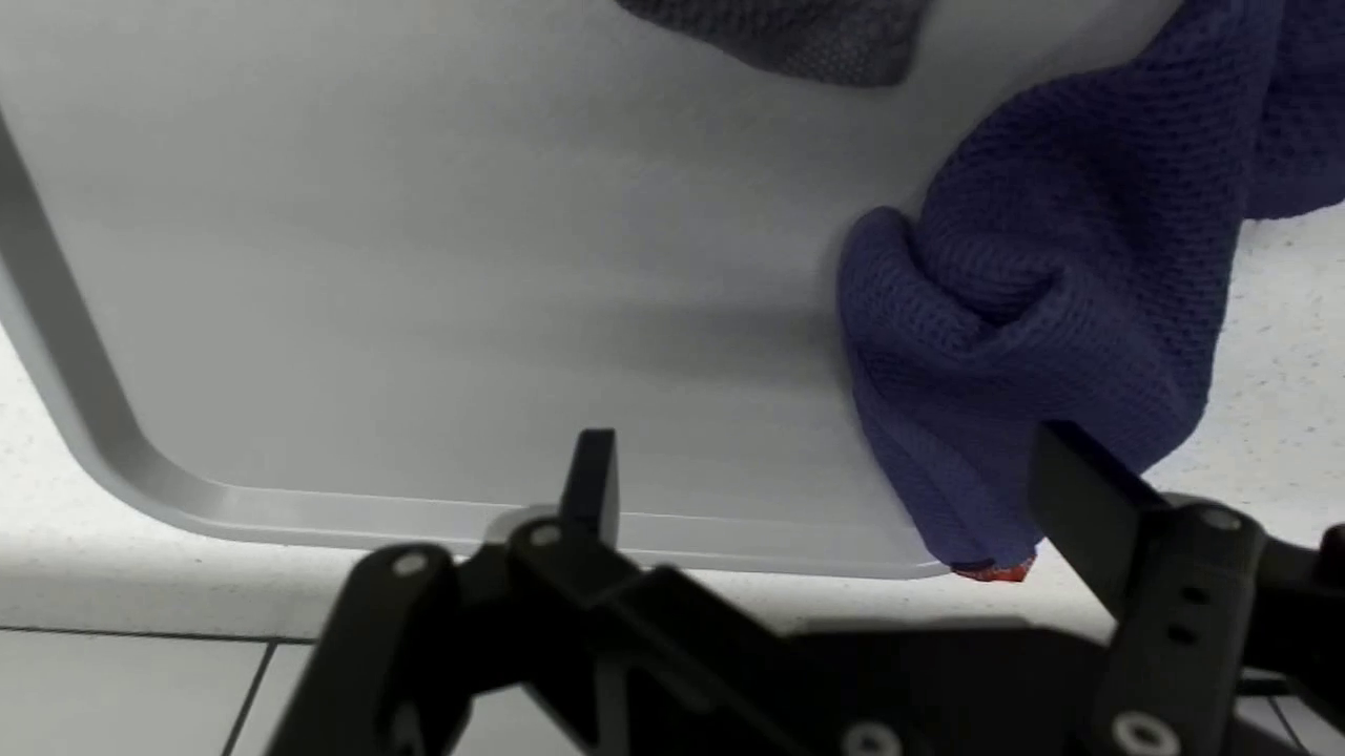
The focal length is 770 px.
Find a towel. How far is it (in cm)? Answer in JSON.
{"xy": [1030, 306], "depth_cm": 21.4}
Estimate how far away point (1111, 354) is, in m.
0.218
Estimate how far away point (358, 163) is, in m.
0.248
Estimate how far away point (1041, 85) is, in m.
0.228
